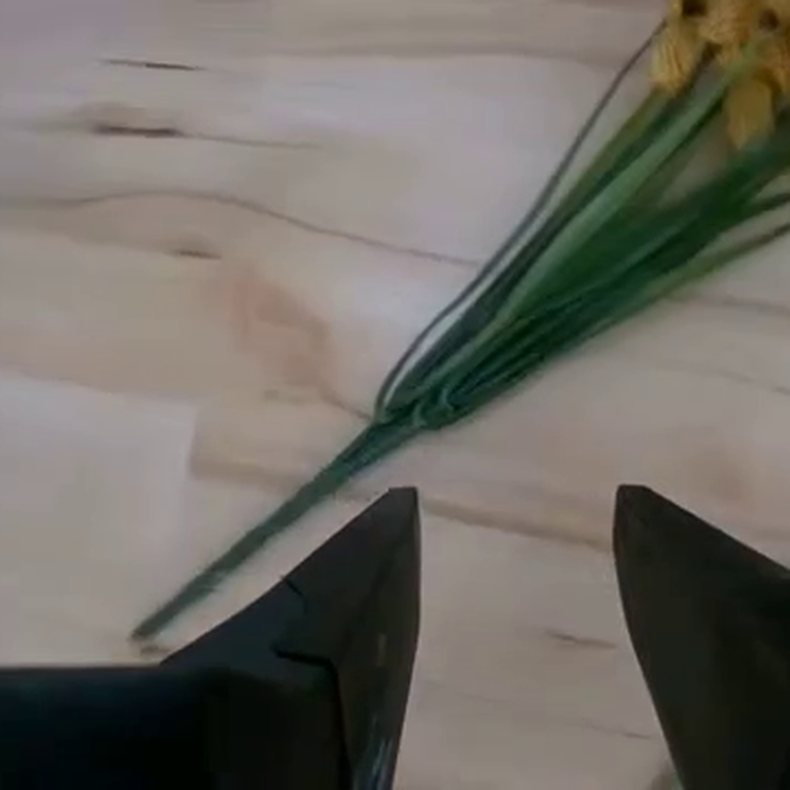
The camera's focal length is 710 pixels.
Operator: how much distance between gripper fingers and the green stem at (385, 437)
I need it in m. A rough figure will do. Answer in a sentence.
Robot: The gap from the gripper tips to the green stem at (385, 437) is around 0.10 metres.
